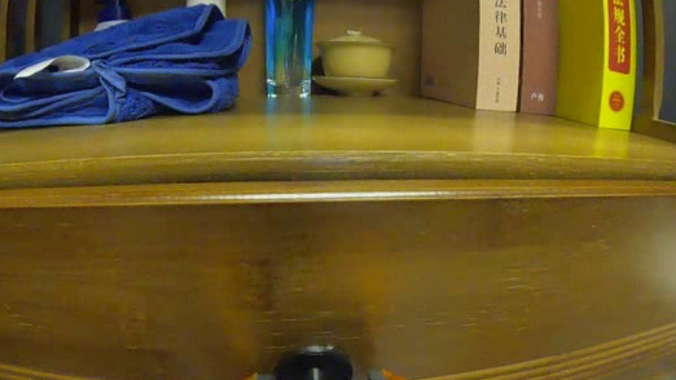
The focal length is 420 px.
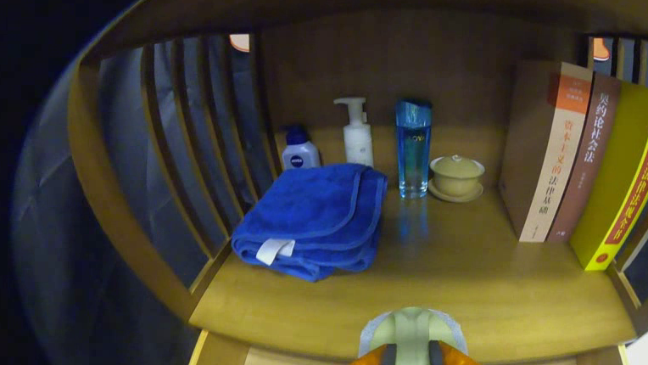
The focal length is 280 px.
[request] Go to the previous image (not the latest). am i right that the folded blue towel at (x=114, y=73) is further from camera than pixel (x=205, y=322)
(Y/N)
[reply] Y
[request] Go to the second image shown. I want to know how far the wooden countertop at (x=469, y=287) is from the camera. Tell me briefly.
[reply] About 24.7 cm from the camera.
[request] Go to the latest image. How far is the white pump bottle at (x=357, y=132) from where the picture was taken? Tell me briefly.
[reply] Around 42.7 cm.
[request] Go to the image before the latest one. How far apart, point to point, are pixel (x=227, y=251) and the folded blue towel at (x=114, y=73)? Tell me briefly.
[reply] It's about 15.7 cm.
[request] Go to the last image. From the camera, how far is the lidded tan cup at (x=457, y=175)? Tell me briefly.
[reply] 36.2 cm or so.
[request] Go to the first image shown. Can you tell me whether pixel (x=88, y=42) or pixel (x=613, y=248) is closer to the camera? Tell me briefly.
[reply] Pretty sure it's pixel (x=613, y=248).
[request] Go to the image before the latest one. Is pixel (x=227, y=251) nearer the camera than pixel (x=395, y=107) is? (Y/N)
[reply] Y
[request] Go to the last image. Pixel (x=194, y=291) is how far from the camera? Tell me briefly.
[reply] It's 31.1 cm away.
